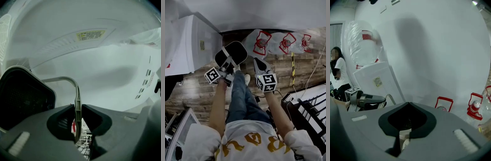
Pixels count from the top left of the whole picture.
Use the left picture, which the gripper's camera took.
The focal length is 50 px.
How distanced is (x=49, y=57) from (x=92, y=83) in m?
0.383

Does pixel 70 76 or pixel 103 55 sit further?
pixel 70 76

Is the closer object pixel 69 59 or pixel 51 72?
pixel 69 59

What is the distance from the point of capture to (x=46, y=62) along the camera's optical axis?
12.16 inches

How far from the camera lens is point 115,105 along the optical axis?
49.1 cm

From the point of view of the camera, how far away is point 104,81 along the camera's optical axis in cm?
34.9

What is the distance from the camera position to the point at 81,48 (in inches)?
8.43

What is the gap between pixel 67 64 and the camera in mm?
313

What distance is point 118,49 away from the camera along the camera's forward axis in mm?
230

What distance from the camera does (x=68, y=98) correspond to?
1.603ft

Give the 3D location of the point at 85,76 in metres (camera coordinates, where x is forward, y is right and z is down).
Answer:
(0.344, 0.036, -0.033)

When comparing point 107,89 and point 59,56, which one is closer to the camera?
point 59,56

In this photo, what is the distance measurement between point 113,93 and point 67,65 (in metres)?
0.478

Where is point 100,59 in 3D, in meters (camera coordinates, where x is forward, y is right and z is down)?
(0.278, 0.131, -0.136)

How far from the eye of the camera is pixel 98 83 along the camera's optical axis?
0.364 meters

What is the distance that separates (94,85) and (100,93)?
0.389 feet

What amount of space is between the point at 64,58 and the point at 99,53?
0.233m

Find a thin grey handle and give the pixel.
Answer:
(76, 100)
